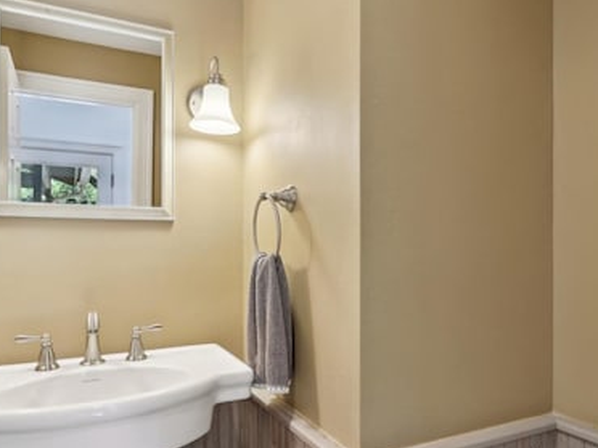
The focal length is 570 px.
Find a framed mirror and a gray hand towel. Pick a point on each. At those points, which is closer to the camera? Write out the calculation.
Framed mirror: pixel (76, 114), depth ≈ 148.1 cm
Gray hand towel: pixel (269, 325), depth ≈ 131.5 cm
Depths: 131.5 < 148.1
Closer to the camera: gray hand towel
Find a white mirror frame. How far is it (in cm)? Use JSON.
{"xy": [89, 36], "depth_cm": 150.1}
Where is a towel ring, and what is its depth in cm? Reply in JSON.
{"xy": [275, 203], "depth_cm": 139.0}
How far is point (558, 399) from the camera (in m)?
1.349
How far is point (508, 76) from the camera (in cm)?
128.3
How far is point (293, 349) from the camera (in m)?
1.355
